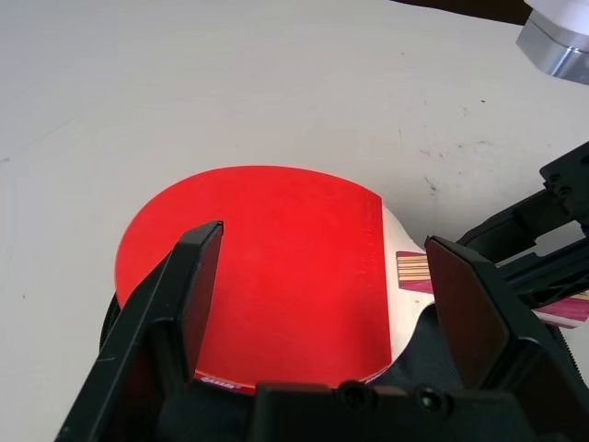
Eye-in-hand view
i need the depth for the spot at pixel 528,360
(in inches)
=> 3.1 inches
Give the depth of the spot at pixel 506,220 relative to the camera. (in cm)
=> 21.8 centimeters
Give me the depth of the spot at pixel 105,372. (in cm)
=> 6.6 centimeters
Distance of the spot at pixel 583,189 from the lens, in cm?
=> 17.3 centimeters
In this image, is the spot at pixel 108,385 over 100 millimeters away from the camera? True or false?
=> False
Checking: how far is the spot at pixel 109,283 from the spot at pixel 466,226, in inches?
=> 10.6 inches
